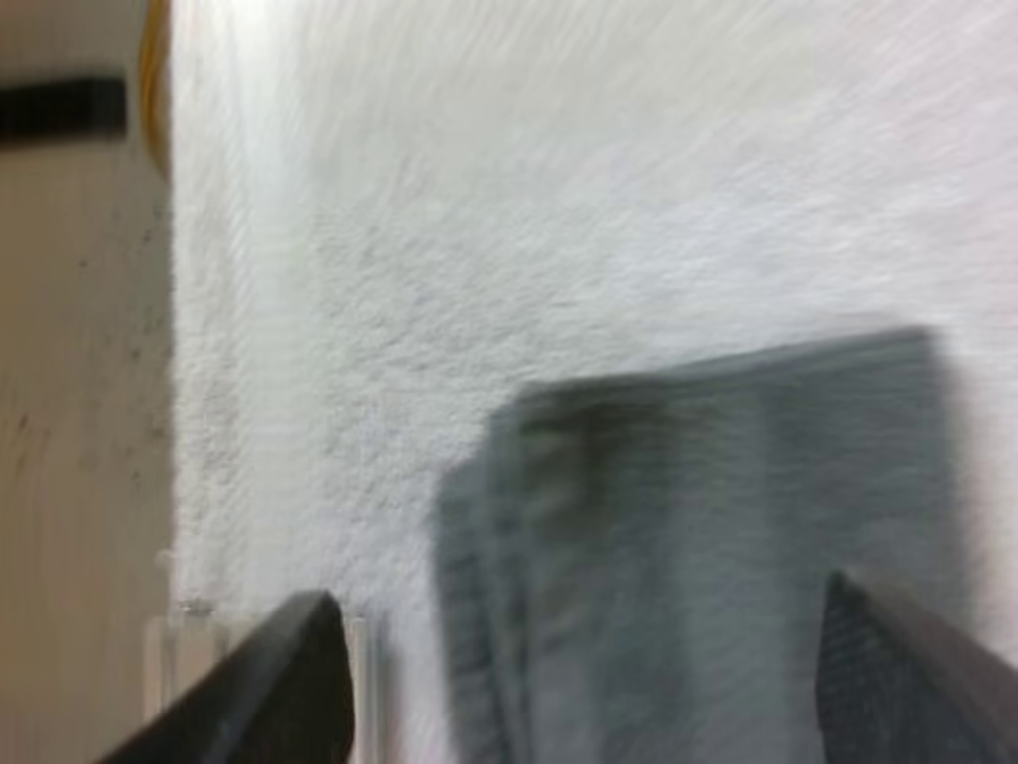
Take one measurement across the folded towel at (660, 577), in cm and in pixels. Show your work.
Actual size: about 14.5 cm
Endpoints: (435, 614), (971, 526)
Size in pixels = sqrt((971 - 435)^2 + (614 - 526)^2) = 543 px
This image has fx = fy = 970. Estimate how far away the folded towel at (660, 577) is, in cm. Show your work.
Depth = focal length * actual size / size in pixels = 970 * 14.5 / 543 = 25.9 cm
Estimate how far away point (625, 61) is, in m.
0.267
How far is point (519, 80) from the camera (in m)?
0.274
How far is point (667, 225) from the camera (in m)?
0.265
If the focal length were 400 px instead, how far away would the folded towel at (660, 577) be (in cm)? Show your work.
Depth = focal length * actual size / size in pixels = 400 * 14.5 / 543 = 10.7 cm
